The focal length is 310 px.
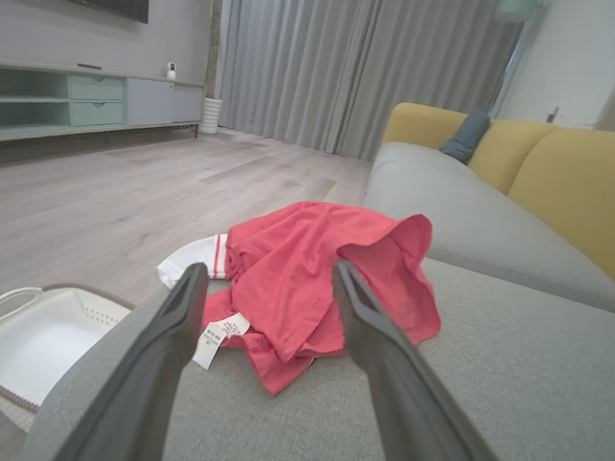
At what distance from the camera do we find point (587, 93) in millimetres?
1816

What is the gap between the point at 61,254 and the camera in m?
0.901

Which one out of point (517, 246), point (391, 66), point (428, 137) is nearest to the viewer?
point (517, 246)

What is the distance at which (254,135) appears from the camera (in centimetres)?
399.8

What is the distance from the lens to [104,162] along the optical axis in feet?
5.837

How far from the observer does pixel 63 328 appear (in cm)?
55.1

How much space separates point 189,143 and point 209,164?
2.282 feet

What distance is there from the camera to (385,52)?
11.479ft

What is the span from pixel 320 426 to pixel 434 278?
0.300m

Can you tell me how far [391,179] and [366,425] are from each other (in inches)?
43.83

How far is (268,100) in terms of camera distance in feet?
12.708

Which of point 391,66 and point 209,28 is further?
point 391,66

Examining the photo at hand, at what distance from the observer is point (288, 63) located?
145.71 inches

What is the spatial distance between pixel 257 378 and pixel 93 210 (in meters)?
1.313

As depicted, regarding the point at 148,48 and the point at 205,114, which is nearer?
the point at 148,48

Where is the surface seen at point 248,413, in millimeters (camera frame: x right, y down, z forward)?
(-43, 135, 220)

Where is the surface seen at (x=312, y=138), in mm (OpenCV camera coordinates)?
(50, -1114, 3890)

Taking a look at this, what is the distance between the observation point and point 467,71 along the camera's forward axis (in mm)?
3406

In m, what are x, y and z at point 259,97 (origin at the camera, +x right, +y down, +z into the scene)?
(-0.600, -1.641, 3.880)

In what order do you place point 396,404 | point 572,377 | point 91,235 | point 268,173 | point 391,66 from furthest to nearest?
point 391,66 → point 268,173 → point 91,235 → point 572,377 → point 396,404

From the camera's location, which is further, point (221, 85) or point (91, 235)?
point (221, 85)

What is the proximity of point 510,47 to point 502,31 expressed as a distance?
17.6 cm

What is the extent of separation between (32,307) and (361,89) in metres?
3.739
